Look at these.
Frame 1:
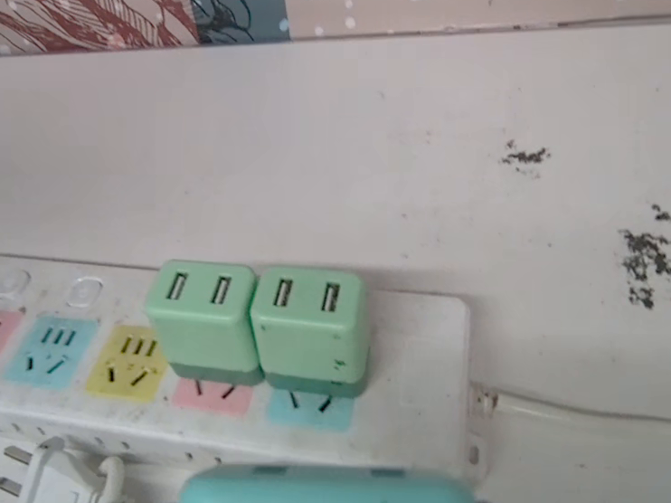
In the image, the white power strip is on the left.
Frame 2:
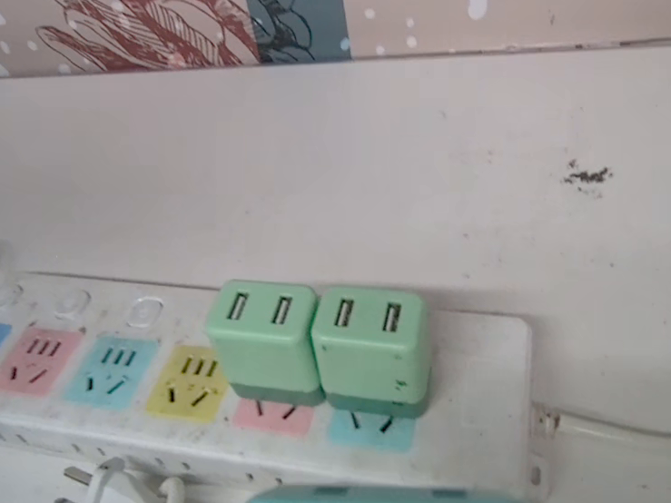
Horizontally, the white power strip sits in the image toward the left.
